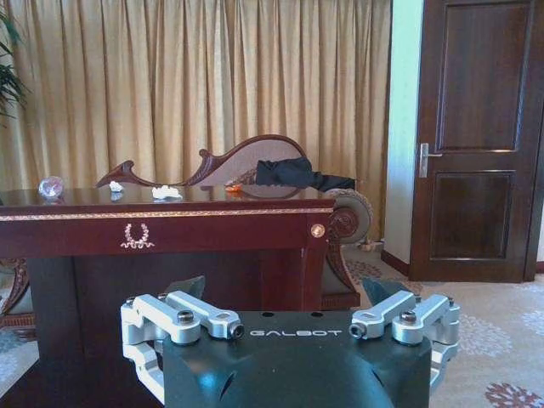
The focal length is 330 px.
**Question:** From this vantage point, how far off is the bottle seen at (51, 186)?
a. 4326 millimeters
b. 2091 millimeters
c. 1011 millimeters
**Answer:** c

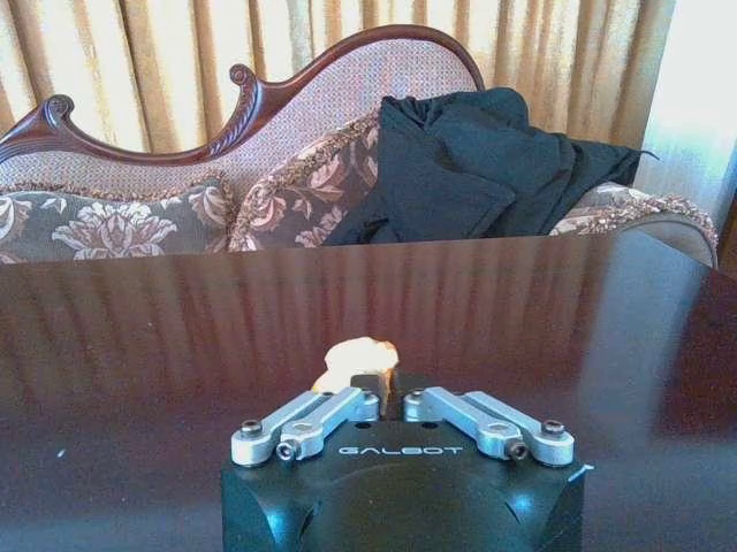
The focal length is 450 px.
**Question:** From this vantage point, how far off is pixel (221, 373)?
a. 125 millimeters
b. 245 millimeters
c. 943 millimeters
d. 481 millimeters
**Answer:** b

